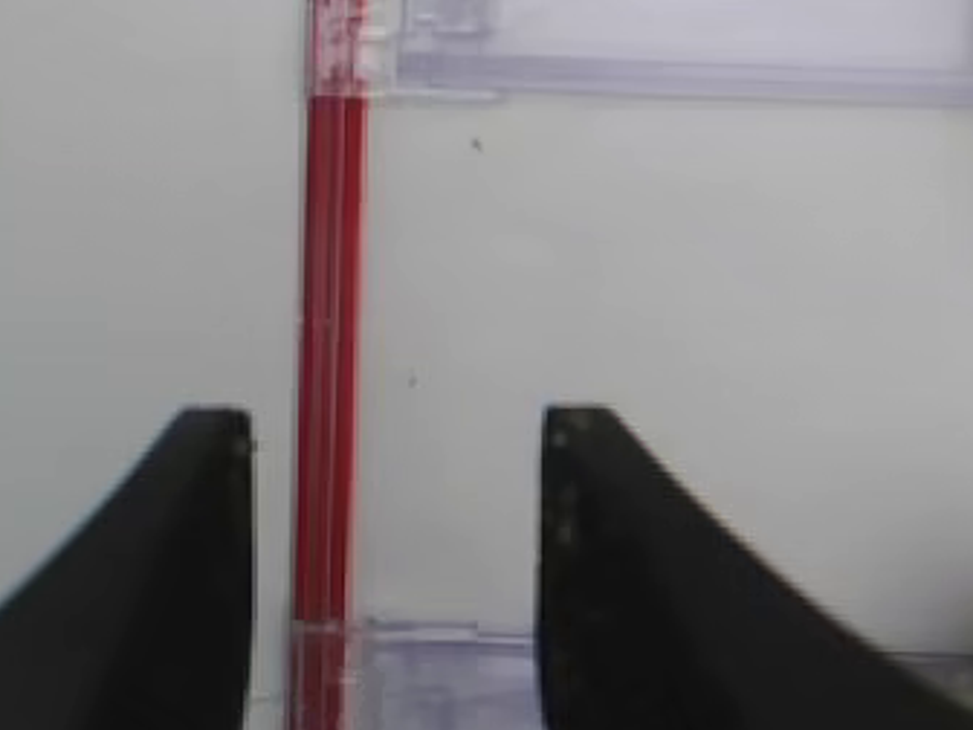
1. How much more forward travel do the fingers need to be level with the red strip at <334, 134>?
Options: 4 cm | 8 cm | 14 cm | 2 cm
14 cm
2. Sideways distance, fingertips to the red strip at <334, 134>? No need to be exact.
1 cm to the left
